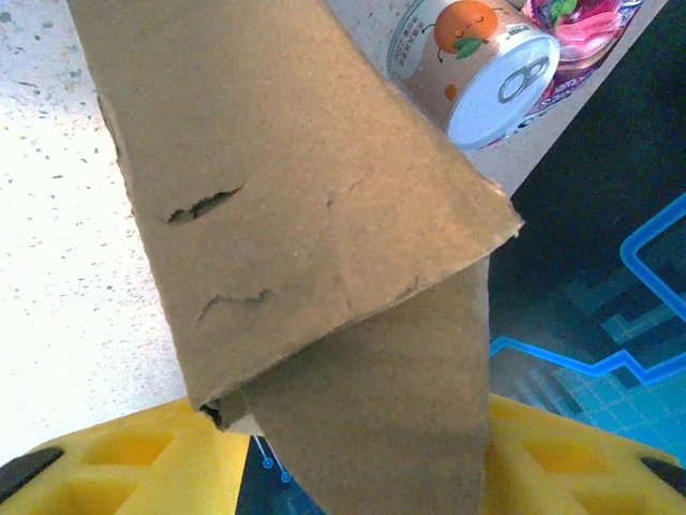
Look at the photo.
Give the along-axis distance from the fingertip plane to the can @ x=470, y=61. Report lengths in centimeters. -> about 16.4 centimeters
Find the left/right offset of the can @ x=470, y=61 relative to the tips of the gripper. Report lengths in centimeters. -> right by 6.0 centimeters
